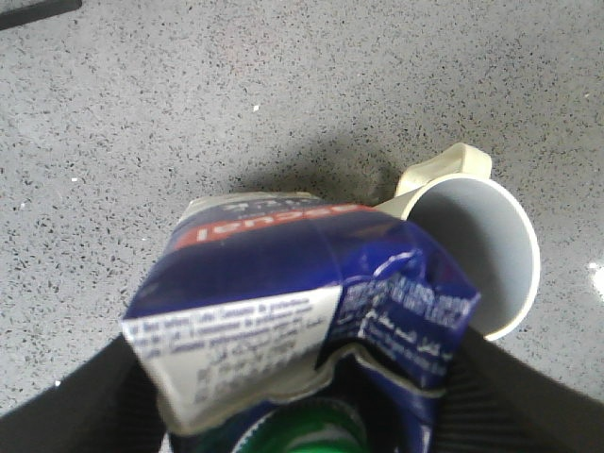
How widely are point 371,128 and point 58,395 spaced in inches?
11.57

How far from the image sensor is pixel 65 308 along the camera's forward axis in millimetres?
265

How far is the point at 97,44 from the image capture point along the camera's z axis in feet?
0.959

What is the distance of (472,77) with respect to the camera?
372mm

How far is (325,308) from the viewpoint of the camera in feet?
0.271

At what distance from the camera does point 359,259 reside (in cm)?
8.4

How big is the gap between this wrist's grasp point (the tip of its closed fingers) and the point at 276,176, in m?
0.205

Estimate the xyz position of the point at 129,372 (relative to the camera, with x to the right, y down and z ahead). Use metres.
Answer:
(-0.029, 0.028, 0.079)

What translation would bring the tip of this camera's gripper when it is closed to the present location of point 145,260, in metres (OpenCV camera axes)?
(-0.094, -0.001, 0.165)

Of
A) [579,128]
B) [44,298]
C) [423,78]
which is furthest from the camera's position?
[579,128]

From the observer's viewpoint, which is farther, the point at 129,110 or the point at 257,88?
the point at 257,88

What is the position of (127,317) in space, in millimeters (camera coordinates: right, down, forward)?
(-26, 17, 70)

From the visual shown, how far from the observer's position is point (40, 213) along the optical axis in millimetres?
269

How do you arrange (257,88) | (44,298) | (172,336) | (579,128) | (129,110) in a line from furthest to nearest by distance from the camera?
(579,128) → (257,88) → (129,110) → (44,298) → (172,336)

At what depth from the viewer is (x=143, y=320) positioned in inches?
2.74

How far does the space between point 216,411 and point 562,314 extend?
14.02 inches

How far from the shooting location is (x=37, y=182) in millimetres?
271

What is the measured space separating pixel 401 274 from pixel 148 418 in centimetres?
5.4

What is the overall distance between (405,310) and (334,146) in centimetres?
24.9

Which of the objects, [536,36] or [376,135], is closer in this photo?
[376,135]

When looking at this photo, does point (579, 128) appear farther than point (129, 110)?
Yes

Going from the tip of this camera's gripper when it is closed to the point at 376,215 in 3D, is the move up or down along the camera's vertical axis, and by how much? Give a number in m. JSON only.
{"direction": "up", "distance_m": 0.031}

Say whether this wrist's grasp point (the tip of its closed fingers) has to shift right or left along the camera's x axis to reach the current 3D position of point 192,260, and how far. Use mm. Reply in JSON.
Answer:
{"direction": "left", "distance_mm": 19}

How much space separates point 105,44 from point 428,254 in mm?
276

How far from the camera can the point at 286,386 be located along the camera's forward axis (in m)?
0.088

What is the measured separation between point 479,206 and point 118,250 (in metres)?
0.210

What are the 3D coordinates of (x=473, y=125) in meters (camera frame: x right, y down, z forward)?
(0.134, -0.064, 0.365)
